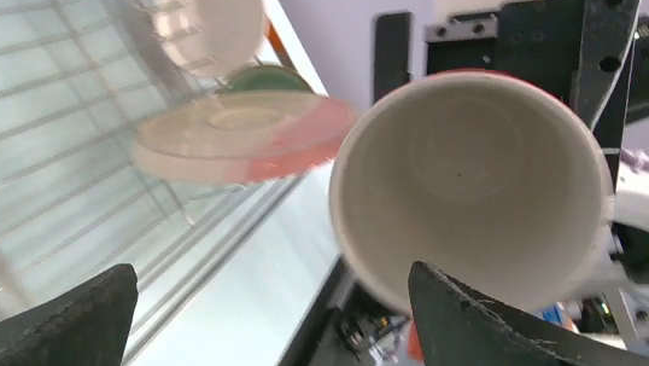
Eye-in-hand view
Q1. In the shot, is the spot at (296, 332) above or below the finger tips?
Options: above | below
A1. below

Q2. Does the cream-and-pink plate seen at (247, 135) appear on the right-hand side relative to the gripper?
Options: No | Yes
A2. No

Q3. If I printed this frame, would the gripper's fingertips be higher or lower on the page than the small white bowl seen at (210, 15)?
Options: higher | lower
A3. lower

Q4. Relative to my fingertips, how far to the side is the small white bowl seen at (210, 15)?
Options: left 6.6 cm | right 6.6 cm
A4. left 6.6 cm

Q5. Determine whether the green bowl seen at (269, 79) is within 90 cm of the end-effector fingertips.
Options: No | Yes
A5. Yes

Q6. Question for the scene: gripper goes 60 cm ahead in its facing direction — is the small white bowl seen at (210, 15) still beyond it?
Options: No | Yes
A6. No

